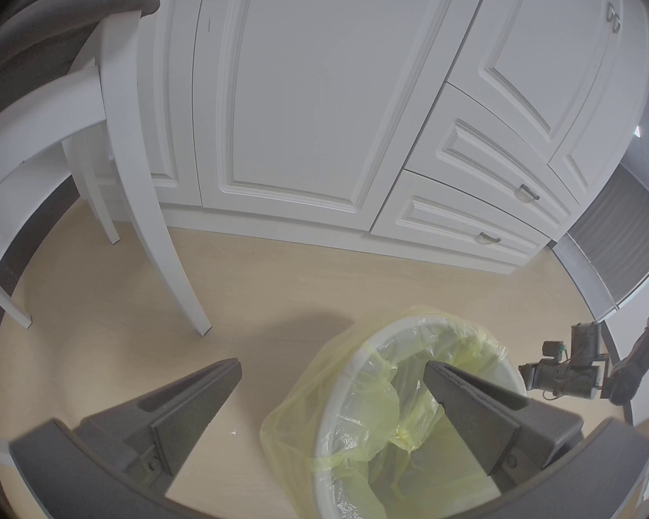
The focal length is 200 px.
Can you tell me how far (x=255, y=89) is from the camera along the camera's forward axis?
25.4 centimetres

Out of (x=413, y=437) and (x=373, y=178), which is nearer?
(x=413, y=437)

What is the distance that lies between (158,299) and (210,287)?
0.114m

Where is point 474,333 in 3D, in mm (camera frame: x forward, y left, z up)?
(171, -154, -77)

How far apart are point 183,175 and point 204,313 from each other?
0.925ft

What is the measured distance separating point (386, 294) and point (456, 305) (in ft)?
0.804

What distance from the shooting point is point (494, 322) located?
517mm

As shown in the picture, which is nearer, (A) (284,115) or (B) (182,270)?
(B) (182,270)

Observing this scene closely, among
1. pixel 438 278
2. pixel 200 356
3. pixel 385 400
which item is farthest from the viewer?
pixel 438 278

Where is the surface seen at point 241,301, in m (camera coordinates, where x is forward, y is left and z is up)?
(0.389, 0.168, -0.084)

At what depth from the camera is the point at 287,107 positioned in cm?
28.2

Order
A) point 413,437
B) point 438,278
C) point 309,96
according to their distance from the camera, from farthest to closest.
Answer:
1. point 438,278
2. point 309,96
3. point 413,437

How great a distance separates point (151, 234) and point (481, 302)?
0.815 m

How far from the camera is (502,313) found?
0.553 meters

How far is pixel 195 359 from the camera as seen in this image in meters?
0.292

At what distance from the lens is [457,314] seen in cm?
50.3

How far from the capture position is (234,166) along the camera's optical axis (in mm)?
353

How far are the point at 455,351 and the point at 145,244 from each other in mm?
330

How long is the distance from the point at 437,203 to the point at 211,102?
0.501 meters

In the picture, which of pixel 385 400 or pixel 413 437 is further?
pixel 413 437

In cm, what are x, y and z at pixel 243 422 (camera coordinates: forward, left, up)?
(24.9, 12.9, -25.3)

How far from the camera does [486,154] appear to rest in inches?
12.92

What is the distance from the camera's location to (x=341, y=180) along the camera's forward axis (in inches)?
15.43
